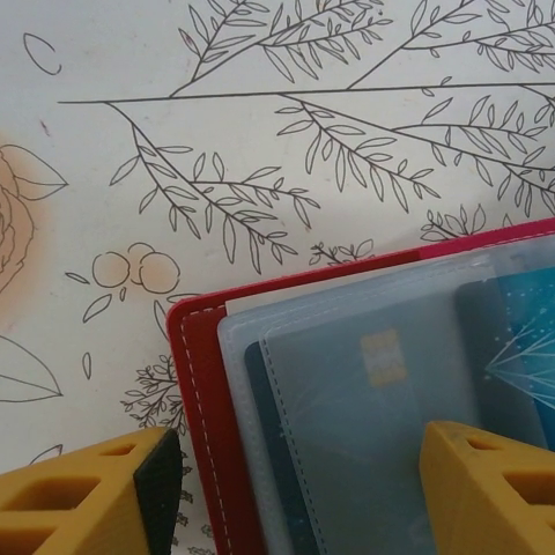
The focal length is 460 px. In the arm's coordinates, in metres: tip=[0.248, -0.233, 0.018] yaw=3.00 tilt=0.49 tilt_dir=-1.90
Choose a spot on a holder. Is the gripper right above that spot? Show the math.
Holder: pixel (198, 394)
Spot straight below the gripper: (300, 447)
Gap right in the picture ≈ -0.021 m
Gap up in the picture ≈ 0.011 m
Picture right, in the arm's axes = (cos(yaw), sin(yaw)) = (cos(3.00), sin(3.00)) = (-0.990, 0.141)
Picture up, in the arm's axes = (-sin(yaw), cos(yaw)) = (-0.141, -0.990)
Move = gap right * picture right + gap up * picture up = -0.021 * (-0.990, 0.141) + 0.011 * (-0.141, -0.990) = (0.019, -0.014) m
Goal = tip + move = (0.248, -0.233) + (0.019, -0.014) = (0.267, -0.247) m
Distance to move = sqrt(0.019^2 + (-0.014)^2) = 0.024 m
Lined up (within 0.02 m)? 0.024 >= 0.02, so no
